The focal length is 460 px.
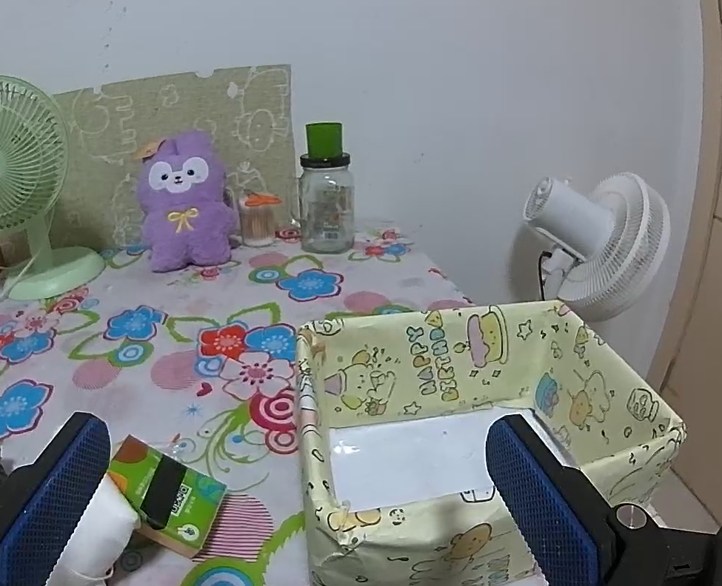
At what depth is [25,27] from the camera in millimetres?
500

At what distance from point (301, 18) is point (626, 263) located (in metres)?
0.655

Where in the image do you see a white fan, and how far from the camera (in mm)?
[600,243], 729 mm

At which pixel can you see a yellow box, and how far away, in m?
[455, 365], 0.314 m

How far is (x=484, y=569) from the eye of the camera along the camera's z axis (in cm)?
18.6

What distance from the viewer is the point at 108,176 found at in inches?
25.86

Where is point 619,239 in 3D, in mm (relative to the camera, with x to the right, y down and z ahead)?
(448, -89, 692)

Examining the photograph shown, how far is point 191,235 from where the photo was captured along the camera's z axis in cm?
60.0

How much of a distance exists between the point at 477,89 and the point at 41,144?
0.709m

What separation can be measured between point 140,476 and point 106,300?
374 millimetres

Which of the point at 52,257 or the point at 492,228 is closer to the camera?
the point at 52,257

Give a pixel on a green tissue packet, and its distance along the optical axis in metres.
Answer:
(166, 495), 0.229 metres

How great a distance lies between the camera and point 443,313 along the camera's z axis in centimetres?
30.0

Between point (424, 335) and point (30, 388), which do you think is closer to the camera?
point (424, 335)

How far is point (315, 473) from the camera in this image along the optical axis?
0.581 feet

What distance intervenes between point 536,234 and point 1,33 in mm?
1095

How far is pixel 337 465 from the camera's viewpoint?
0.954ft

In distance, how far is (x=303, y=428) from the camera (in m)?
0.203

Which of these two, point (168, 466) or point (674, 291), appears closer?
point (168, 466)

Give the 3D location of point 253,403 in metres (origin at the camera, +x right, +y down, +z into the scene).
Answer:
(-0.087, 0.092, 0.363)
